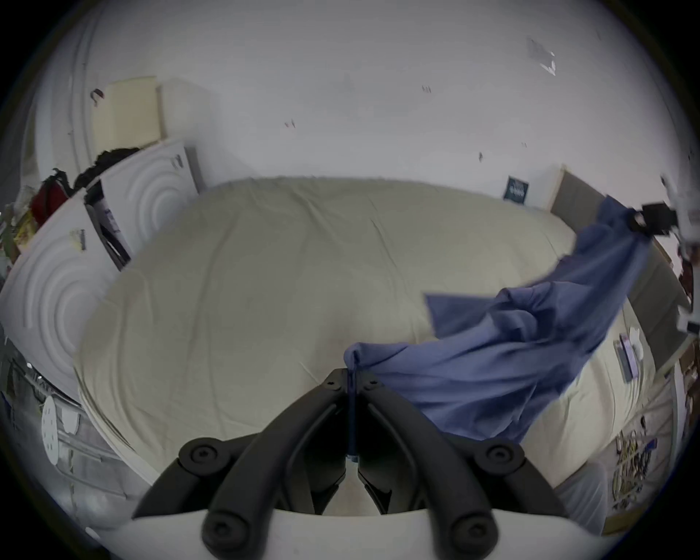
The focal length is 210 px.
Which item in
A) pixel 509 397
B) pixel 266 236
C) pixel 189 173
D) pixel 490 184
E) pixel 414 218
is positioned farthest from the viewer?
pixel 490 184

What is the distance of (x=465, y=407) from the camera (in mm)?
232

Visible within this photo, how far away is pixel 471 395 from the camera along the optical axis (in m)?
0.24

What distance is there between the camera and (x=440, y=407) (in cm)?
23.8

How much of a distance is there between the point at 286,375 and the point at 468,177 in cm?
117.0

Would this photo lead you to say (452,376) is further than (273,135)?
No

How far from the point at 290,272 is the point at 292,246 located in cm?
10.4

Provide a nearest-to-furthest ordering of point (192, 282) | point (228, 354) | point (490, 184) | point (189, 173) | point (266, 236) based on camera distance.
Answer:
point (228, 354) < point (192, 282) < point (266, 236) < point (189, 173) < point (490, 184)

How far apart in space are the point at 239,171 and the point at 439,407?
1.35m

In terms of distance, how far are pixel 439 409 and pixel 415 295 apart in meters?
0.23

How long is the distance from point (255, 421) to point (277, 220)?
22.87 inches

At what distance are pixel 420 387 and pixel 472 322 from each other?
168mm

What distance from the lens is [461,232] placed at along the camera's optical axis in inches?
24.09

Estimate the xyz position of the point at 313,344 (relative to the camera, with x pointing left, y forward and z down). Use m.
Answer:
(0.060, 0.330, 0.106)

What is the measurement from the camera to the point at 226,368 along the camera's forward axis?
0.950ft

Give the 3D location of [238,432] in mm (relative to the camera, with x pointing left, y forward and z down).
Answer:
(163, 220, 221)

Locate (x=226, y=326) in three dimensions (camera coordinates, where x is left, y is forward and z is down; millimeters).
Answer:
(237, 347, 88)

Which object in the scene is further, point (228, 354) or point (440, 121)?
point (440, 121)

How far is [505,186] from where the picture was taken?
87.3 cm

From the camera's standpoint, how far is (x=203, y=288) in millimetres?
414

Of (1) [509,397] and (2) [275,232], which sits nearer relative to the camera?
(1) [509,397]

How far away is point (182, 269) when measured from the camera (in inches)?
18.28

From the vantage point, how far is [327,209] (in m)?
0.69
